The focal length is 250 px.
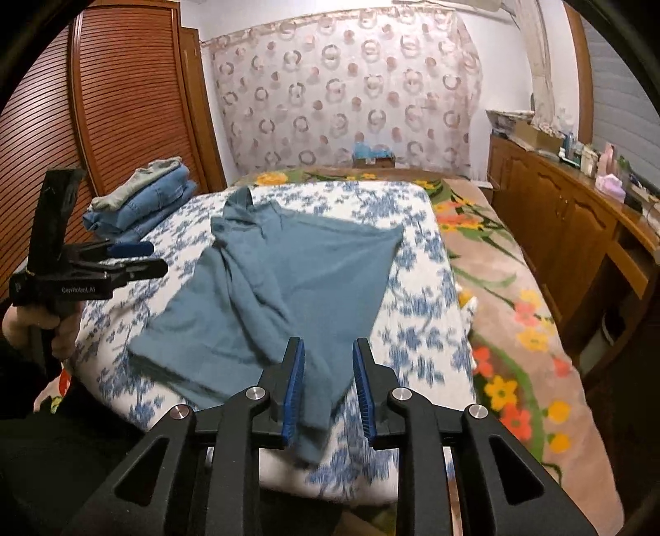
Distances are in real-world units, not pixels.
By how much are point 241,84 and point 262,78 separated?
21.0cm

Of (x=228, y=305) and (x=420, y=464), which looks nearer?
(x=420, y=464)

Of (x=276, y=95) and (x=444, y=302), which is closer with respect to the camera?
(x=444, y=302)

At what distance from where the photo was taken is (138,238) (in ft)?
1.396

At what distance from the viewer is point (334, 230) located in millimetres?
324

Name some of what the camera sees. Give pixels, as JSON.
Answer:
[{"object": "louvred wardrobe", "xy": [124, 102]}, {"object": "wooden cabinet", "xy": [569, 214]}]

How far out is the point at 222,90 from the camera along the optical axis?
1.758m

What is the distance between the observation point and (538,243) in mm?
1153

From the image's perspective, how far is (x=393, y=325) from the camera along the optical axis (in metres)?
0.218

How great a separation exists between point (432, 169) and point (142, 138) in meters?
2.032

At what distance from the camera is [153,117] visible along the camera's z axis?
0.860 metres

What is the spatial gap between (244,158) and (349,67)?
1.265 metres

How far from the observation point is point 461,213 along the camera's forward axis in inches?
36.43

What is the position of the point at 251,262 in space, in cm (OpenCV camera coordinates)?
(-7.4, -2.5, 26.4)

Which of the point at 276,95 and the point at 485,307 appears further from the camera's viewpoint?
the point at 276,95

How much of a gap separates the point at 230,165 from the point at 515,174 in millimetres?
2409

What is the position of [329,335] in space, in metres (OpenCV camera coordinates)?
(0.005, 0.039, 0.208)

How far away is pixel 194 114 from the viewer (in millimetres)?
1104
